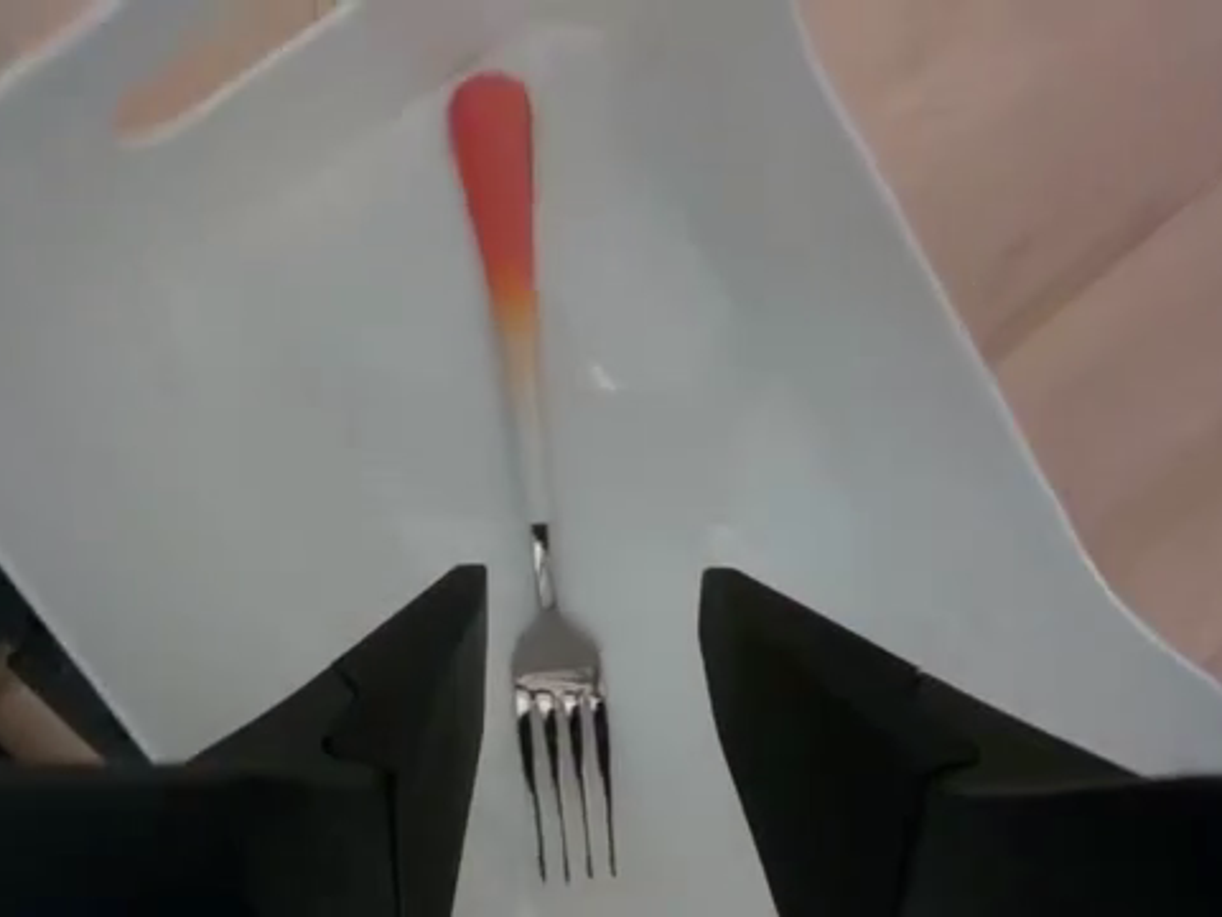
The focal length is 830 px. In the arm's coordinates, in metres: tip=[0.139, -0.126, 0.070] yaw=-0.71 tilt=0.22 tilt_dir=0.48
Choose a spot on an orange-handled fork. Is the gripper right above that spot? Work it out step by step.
Orange-handled fork: pixel (523, 383)
Spot straight below the gripper: (545, 498)
Offset right in the image ≈ -0.005 m
Offset up in the image ≈ 0.026 m
Image right, in the arm's axes = (cos(yaw), sin(yaw)) = (cos(-0.71), sin(-0.71)) = (0.758, -0.652)
Image up, in the arm's axes = (-sin(yaw), cos(yaw)) = (0.652, 0.758)
Move = offset right × image right + offset up × image up = -0.005 × (0.758, -0.652) + 0.026 × (0.652, 0.758) = (0.013, 0.023) m
New position = tip + move = (0.139, -0.126) + (0.013, 0.023) = (0.152, -0.103) m
Length of the move = √(0.013² + 0.023²) = 0.026 m
Lined up (within 0.02 m)? 0.026 ≥ 0.02, so no
